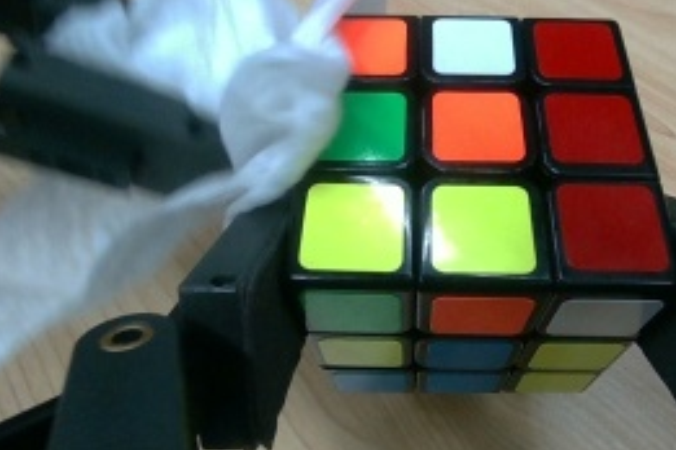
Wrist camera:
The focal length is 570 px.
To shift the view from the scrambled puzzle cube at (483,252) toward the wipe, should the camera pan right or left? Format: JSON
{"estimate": "left"}

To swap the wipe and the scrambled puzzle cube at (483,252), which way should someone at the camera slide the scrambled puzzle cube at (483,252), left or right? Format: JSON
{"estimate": "left"}

